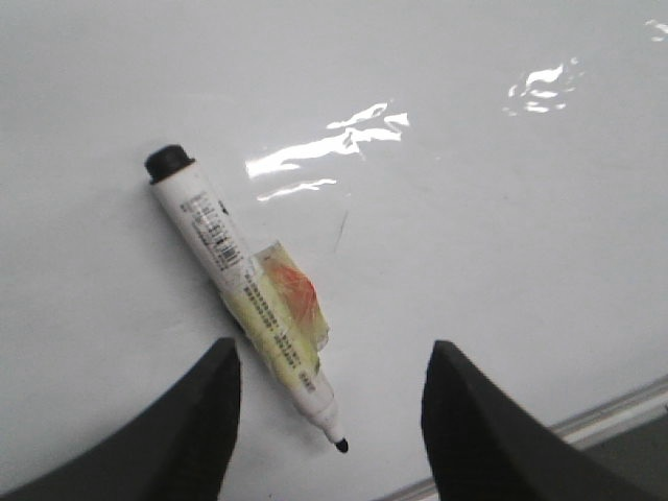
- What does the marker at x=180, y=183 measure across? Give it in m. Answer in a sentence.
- For the marker at x=180, y=183, the width is 0.017 m.
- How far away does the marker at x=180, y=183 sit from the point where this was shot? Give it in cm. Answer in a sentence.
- The distance from the camera to the marker at x=180, y=183 is 16.0 cm.
